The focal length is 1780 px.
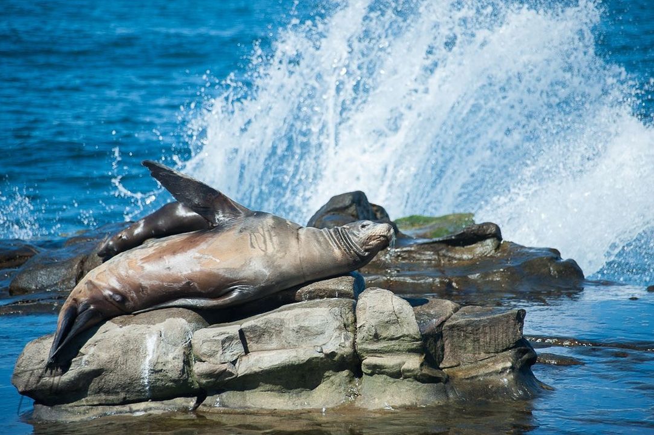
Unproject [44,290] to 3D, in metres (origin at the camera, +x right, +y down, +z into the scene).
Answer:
(-2.93, 0.76, 18.36)

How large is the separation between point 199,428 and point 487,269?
313 inches

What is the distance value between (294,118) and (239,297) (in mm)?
22956

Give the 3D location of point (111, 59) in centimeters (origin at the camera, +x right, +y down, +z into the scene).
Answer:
(-638, -469, 5250)

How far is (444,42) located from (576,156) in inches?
267

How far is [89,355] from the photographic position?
11.2 metres

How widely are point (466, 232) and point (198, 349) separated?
8.08 metres

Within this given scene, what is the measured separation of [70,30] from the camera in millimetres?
57217

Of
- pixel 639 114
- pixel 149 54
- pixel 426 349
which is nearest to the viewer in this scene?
pixel 426 349

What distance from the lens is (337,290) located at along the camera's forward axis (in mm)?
11609

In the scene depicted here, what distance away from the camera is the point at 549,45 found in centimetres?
3472

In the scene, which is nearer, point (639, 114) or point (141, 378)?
point (141, 378)

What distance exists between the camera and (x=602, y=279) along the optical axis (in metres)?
19.0

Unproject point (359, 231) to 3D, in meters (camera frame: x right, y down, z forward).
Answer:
(0.21, 0.09, 11.61)

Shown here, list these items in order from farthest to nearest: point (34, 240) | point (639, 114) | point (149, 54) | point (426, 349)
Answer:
1. point (149, 54)
2. point (639, 114)
3. point (34, 240)
4. point (426, 349)

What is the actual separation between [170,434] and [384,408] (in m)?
1.32

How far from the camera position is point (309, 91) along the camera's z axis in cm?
3528

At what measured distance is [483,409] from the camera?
1055 cm

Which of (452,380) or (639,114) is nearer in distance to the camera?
(452,380)

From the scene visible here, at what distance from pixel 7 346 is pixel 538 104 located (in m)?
21.4

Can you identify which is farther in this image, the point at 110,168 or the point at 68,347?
the point at 110,168

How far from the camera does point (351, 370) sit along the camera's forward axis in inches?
432

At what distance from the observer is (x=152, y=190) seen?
35.0 m
